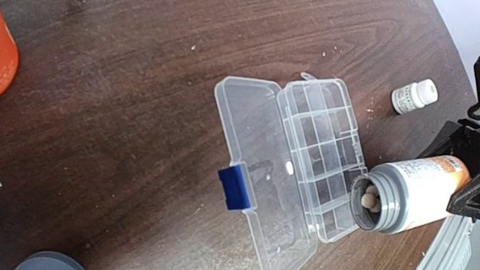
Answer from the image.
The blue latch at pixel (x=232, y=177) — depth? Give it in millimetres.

157 millimetres

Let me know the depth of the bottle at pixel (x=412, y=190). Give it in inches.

6.4 inches

